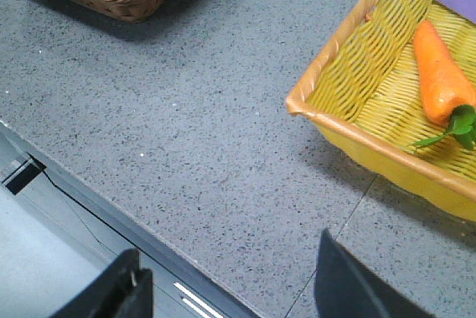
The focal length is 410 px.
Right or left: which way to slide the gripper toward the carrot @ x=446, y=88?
right
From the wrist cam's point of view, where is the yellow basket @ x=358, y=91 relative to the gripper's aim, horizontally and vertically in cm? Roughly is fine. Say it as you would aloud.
right by eleven centimetres, up by zero centimetres
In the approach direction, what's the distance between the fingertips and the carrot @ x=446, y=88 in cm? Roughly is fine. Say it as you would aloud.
twenty-three centimetres
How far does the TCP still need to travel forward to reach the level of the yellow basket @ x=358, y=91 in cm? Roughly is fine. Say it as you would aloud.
twenty-five centimetres
